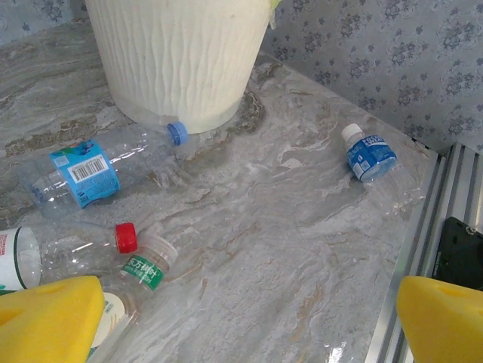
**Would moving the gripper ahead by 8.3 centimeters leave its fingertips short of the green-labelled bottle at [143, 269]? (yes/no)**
Yes

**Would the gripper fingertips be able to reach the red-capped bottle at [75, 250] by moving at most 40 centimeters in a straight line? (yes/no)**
Yes

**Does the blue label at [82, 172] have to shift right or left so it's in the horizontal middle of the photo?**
Right

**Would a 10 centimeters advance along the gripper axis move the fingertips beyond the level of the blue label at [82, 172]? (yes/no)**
No

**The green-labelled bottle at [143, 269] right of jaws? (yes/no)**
No

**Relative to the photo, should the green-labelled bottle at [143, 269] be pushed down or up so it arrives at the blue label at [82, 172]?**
Up

